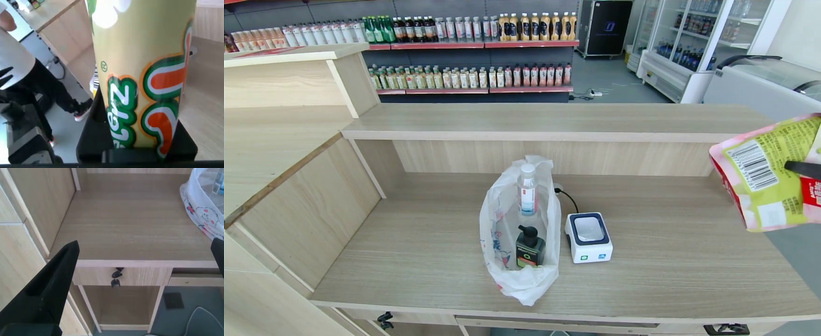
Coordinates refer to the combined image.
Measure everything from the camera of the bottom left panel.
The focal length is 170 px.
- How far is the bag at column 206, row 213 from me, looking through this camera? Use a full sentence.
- The z-distance from the camera to the bag at column 206, row 213 is 42.5 centimetres.
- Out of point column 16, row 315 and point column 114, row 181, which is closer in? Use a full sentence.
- Depth-wise, of point column 16, row 315 and point column 114, row 181, the nearer is point column 16, row 315.
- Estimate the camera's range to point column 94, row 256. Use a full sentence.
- Relative to the camera, point column 94, row 256 sits at a depth of 43.3 centimetres.
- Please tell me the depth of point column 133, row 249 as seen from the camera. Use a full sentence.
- In this image, the depth of point column 133, row 249 is roughly 44.2 centimetres.
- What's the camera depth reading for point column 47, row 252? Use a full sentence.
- The depth of point column 47, row 252 is 44.3 centimetres.
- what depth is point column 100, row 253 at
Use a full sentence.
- In this image, the depth of point column 100, row 253 is roughly 43.8 centimetres.
